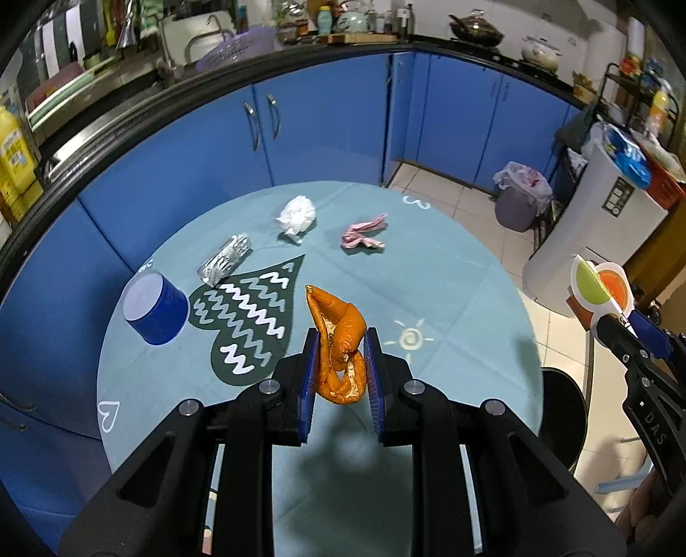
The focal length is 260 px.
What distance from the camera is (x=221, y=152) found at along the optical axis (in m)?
0.417

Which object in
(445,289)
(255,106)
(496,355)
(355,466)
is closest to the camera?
(355,466)

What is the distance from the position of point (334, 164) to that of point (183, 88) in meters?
0.570

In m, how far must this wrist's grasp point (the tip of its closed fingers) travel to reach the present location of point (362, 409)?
0.118

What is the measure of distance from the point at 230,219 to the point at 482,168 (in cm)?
140.7

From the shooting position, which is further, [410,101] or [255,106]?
[410,101]

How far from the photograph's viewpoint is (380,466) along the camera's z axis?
179 mm

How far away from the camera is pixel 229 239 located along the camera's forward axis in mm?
339

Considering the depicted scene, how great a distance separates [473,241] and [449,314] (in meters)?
0.128

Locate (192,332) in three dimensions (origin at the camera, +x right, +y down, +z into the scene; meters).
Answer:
(-0.168, 0.065, 0.259)

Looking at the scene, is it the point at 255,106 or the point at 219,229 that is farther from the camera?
the point at 255,106

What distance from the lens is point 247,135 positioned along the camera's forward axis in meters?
0.452

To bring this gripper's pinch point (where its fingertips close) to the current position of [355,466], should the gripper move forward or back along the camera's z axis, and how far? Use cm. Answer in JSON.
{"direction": "forward", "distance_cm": 5.0}

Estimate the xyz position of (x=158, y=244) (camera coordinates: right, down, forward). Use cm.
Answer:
(-31.7, -5.3, 37.7)

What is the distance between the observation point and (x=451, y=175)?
1415 mm

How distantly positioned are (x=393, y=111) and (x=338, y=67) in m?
0.546

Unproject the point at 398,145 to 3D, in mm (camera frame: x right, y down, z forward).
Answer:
(316, -720, 1323)

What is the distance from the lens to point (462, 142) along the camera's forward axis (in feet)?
4.000

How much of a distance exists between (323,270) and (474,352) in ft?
0.622

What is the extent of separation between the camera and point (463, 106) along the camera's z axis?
105.1 centimetres

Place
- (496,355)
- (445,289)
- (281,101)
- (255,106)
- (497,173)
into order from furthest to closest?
(497,173) > (281,101) > (255,106) > (445,289) > (496,355)

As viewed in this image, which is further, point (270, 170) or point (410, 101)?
point (410, 101)

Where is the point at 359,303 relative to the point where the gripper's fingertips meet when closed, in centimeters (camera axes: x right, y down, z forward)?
(1.9, -0.5, 14.7)

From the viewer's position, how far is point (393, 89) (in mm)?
894

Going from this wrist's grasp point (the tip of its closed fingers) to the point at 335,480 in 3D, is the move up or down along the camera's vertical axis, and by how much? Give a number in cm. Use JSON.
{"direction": "down", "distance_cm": 13.8}

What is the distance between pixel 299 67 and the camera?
464 mm

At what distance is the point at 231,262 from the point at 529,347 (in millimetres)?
362
